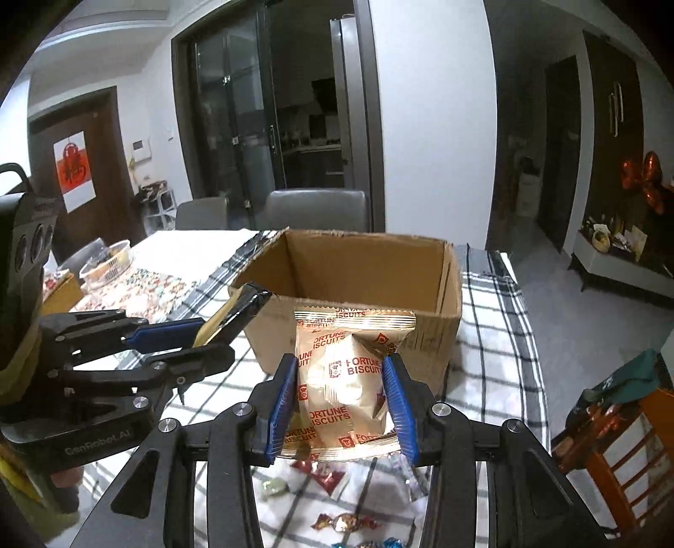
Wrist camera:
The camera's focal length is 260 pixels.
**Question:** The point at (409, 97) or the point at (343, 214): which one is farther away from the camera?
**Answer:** the point at (409, 97)

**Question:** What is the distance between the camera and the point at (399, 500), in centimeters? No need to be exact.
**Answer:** about 19 cm

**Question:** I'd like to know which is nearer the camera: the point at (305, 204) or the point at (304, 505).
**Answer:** the point at (304, 505)

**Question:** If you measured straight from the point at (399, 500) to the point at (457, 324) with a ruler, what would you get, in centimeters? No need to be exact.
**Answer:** about 19 cm

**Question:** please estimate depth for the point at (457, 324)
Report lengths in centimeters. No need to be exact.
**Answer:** about 20 cm

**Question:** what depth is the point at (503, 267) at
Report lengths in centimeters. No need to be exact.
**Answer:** about 51 cm

